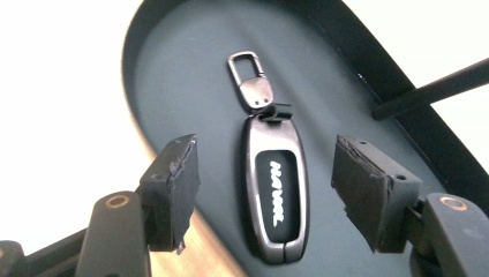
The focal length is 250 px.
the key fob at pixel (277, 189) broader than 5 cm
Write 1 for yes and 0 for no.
0
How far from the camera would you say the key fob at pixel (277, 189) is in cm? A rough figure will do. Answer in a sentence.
It's roughly 15 cm from the lens.
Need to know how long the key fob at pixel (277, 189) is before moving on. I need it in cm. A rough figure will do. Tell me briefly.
Estimated 8 cm.
